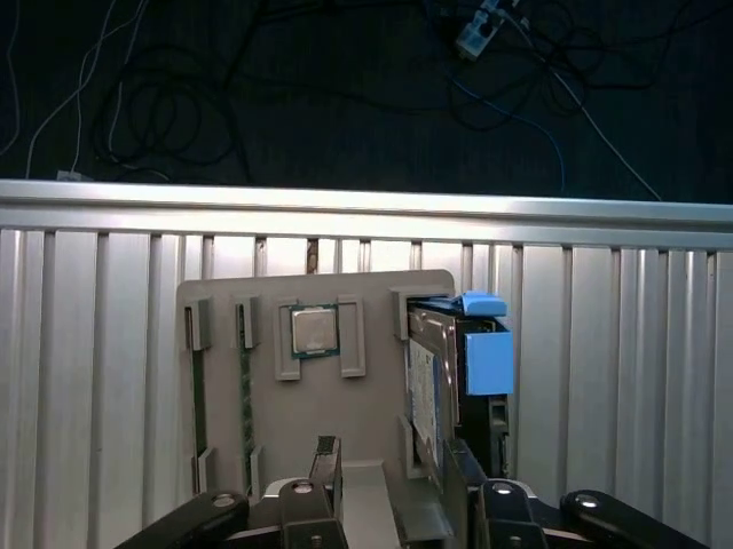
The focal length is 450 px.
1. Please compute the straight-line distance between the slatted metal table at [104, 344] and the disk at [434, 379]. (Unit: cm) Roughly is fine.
approx. 26 cm
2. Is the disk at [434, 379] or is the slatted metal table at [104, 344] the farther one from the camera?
the slatted metal table
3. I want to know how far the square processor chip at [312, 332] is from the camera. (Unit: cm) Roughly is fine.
approx. 33 cm
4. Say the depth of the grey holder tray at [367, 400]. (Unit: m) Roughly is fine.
approx. 0.34 m
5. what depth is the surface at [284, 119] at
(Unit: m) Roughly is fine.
approx. 1.16 m
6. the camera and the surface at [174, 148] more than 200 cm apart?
no
